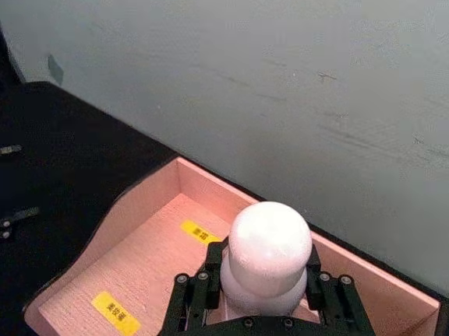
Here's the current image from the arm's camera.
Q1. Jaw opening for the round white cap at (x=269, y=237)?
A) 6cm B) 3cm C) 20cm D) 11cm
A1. B

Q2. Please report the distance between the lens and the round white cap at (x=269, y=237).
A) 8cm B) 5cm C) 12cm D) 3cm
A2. C

